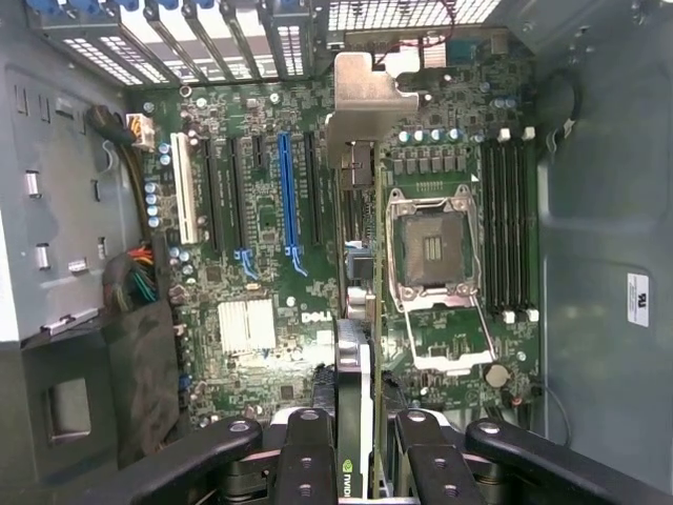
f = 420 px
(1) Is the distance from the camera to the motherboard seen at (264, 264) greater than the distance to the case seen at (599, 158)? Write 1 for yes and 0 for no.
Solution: 1
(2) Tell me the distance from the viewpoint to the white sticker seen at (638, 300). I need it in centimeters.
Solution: about 24.1 centimeters
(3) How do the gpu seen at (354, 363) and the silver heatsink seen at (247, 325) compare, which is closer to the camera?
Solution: the gpu
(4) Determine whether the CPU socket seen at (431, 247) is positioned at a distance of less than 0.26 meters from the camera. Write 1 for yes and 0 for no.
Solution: 0
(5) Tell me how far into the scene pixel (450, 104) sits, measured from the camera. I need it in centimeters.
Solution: about 33.6 centimeters
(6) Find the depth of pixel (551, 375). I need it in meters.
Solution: about 0.346 meters
